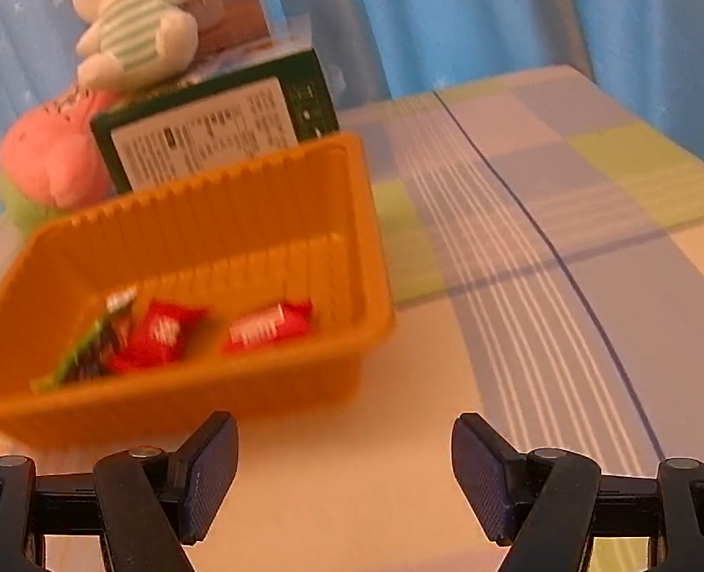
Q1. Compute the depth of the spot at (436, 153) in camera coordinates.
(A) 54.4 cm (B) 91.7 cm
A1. A

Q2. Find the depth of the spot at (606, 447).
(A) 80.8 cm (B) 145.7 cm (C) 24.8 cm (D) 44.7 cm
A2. C

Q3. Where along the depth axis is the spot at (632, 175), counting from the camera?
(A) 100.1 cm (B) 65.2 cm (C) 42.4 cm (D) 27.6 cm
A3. C

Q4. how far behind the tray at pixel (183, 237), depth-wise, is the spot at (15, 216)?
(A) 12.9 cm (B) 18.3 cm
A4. A

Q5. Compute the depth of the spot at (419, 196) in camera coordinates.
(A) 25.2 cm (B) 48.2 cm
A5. B

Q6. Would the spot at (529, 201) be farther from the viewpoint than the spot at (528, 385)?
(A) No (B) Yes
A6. B

